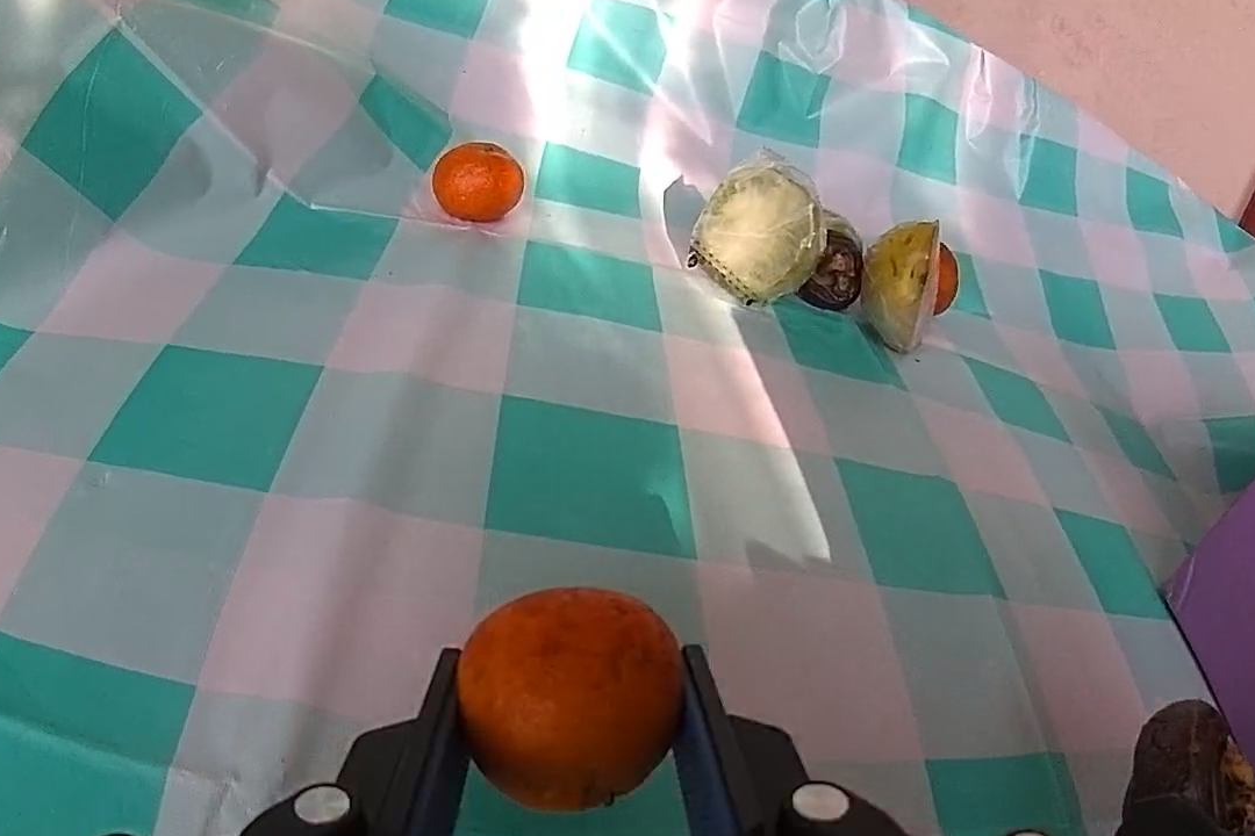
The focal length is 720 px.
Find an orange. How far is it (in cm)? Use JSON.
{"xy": [568, 682], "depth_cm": 9.6}
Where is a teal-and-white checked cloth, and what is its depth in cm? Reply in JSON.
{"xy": [98, 425], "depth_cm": 17.2}
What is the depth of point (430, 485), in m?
0.185
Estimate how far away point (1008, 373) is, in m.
0.336
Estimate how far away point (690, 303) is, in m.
0.292
